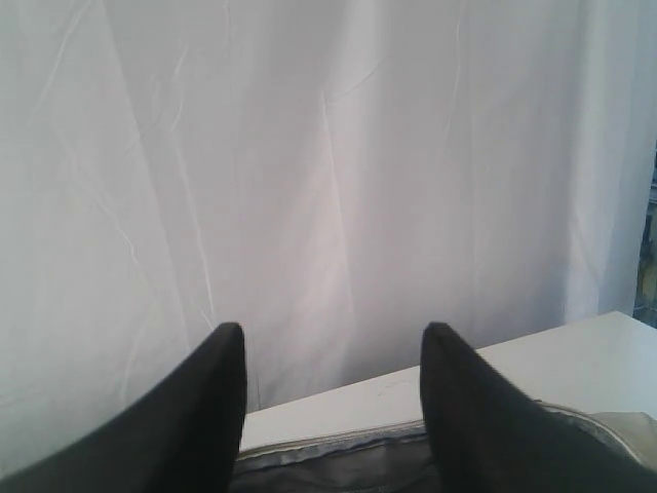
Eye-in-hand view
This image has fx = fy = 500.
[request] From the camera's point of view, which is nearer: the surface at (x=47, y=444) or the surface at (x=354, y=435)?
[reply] The surface at (x=354, y=435)
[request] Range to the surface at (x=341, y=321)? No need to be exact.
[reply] 82 cm
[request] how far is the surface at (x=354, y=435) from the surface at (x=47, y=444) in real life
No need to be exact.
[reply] 54 cm
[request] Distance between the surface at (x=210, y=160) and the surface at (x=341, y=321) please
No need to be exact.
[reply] 33 cm
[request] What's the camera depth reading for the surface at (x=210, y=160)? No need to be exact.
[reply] 69 cm
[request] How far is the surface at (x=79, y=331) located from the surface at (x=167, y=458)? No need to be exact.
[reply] 71 cm
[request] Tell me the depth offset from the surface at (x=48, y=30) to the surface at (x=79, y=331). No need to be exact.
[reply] 10 cm
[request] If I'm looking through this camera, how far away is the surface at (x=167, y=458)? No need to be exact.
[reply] 7 cm
